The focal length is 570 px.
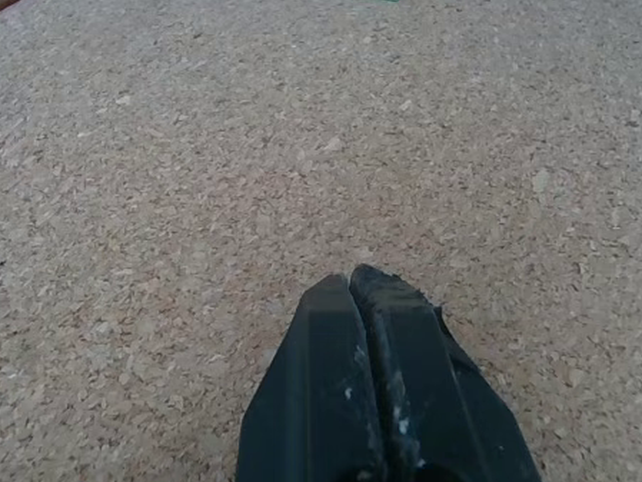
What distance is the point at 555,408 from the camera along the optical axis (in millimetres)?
93

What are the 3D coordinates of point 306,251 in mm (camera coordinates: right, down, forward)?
(-3, 2, 116)

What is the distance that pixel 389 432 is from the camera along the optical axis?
0.06 m

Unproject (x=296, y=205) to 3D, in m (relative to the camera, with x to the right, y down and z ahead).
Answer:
(-0.005, -0.008, 0.125)

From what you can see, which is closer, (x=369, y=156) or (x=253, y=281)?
(x=253, y=281)

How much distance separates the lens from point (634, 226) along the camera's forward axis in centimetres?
11.8

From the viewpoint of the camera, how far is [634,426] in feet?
0.30

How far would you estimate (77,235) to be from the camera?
120 mm

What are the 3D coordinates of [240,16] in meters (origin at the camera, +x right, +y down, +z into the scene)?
(-0.027, -0.074, 0.184)

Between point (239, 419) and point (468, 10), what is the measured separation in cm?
15.2

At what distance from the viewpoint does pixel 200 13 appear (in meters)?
0.19

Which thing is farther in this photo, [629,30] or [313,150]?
[629,30]

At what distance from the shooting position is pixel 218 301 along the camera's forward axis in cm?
10.8

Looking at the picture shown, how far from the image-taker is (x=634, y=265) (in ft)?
0.37

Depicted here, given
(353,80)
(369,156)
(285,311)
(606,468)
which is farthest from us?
(353,80)

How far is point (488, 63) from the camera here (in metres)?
0.16

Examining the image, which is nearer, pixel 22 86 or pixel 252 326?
pixel 252 326

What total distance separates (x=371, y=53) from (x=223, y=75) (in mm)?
44

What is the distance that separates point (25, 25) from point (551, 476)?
201 millimetres

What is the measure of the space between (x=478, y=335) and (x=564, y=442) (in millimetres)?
22

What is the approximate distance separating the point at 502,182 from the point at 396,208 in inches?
1.02

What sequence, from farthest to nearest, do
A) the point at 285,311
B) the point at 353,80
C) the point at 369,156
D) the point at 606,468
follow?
the point at 353,80 > the point at 369,156 > the point at 285,311 > the point at 606,468
